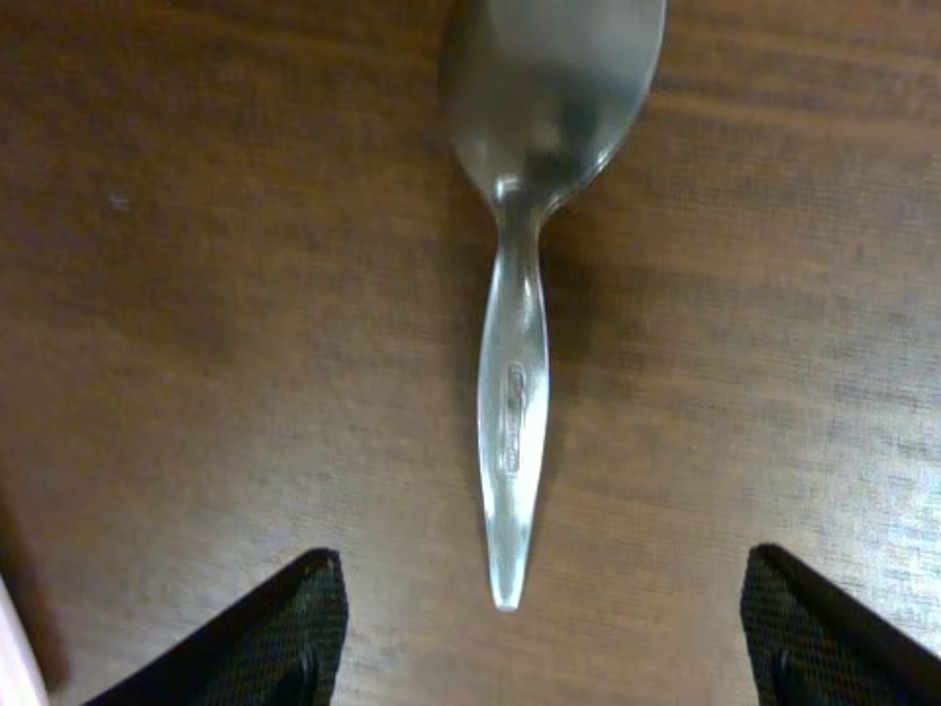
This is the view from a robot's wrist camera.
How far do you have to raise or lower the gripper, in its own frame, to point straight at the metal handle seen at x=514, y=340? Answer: 3 centimetres up
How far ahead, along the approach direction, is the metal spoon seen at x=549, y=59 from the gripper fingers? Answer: 2 centimetres
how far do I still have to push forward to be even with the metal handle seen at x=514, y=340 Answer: 2 centimetres
